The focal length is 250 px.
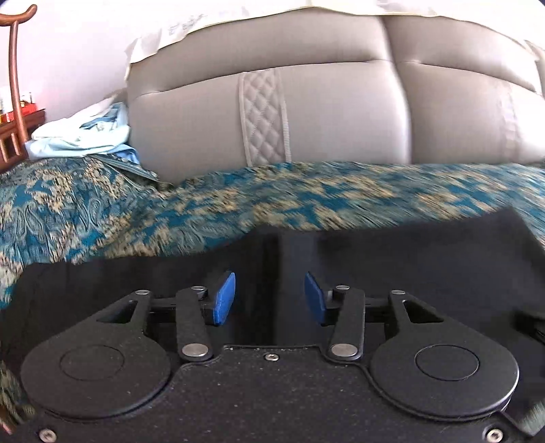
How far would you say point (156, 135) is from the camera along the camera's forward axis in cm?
55.5

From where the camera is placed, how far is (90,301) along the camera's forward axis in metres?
0.214

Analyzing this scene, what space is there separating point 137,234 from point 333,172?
37.4 cm

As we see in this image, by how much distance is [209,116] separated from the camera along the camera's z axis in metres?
0.524

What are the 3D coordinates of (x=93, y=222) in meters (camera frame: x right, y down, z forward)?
(-0.330, 0.014, 0.388)

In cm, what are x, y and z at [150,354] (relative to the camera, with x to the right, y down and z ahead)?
(-3.2, 3.6, 5.4)

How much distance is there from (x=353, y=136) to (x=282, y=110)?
0.532ft

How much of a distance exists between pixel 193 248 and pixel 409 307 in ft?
0.854

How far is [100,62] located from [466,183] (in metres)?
1.212

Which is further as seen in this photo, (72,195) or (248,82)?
(248,82)

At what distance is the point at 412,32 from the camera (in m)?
0.461

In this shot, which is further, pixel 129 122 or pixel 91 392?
pixel 129 122

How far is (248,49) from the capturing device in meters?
0.506

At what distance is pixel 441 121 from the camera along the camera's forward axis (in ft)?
1.587

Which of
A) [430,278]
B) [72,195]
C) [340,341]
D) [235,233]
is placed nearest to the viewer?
[340,341]

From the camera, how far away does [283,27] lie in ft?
1.580

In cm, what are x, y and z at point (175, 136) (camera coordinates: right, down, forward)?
(-22.3, -18.4, 54.5)

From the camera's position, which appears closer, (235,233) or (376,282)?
(376,282)

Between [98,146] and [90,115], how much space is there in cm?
25.4

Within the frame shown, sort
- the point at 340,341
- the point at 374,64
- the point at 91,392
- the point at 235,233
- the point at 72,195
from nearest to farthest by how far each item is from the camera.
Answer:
1. the point at 91,392
2. the point at 340,341
3. the point at 235,233
4. the point at 72,195
5. the point at 374,64

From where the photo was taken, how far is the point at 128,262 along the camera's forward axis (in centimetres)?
25.0

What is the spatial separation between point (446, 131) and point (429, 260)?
0.480 meters

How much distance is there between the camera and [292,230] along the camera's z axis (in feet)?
0.789
